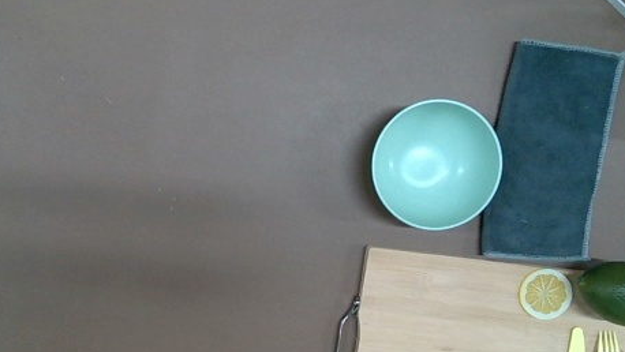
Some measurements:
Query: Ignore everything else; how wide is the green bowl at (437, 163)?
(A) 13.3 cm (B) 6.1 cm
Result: A
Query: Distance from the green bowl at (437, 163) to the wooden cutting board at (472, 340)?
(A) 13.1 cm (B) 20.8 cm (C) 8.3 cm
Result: B
